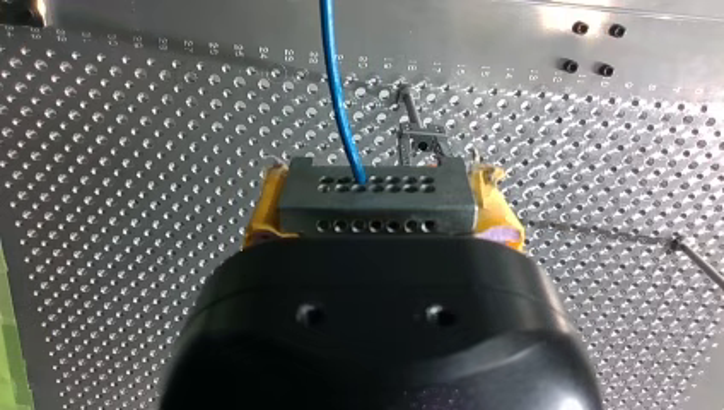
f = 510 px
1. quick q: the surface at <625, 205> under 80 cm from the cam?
Yes
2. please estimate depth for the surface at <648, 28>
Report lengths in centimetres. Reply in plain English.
The surface at <648, 28> lies at roughly 40.4 cm from the camera.
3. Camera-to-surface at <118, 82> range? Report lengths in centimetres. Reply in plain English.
The distance between the camera and the surface at <118, 82> comes out to 42.4 cm.
